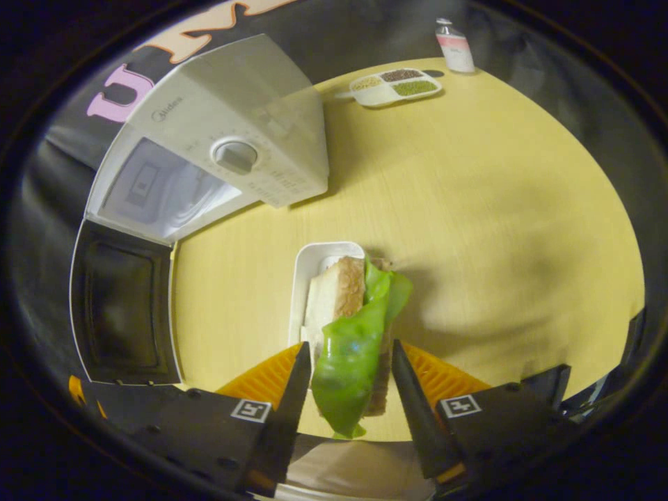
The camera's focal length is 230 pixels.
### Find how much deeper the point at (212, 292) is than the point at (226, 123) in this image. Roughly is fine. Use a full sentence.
Along the optical axis, the point at (212, 292) lies beyond the point at (226, 123) by 8 in.

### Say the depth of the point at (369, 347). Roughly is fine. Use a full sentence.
The point at (369, 347) has a depth from the camera of 4 in.

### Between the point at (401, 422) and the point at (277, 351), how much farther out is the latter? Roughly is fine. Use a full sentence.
Relative to the point at (401, 422), the point at (277, 351) is further back by 4 in.

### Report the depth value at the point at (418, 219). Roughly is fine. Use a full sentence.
The point at (418, 219) is at a depth of 9 in.

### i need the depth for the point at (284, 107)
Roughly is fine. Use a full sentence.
From where the picture was taken, the point at (284, 107) is about 7 in away.

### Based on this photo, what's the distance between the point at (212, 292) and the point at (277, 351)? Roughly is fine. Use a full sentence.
The 3D distance between the point at (212, 292) and the point at (277, 351) comes to 7 in.

